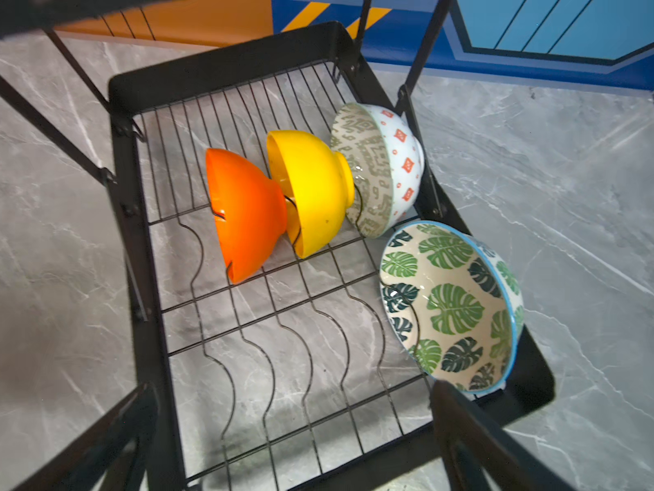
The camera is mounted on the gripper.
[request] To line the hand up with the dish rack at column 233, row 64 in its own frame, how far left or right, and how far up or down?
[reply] 3.1 inches to the left, then 4.6 inches up.
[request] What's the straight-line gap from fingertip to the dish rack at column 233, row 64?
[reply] 14.2 inches.
